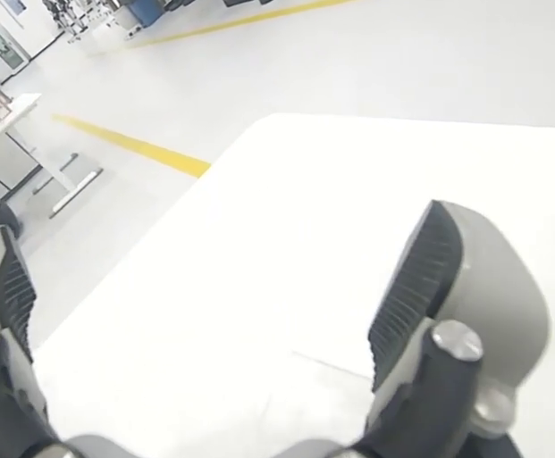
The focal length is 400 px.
Input: Please tell me the depth of point <132, 214> as seen from the camera. Use m. Leave out the unit.
Output: 2.04
Input: How far is point <97, 250> from point <102, 70>, in m? Leave out the unit.
Output: 3.81
Input: Which is at a greater distance from the camera, point <250, 37> or point <359, 17>?
Output: point <250, 37>
Input: Looking at this photo, what's the depth of point <102, 70>, in m? Leave out the unit.
Output: 4.76
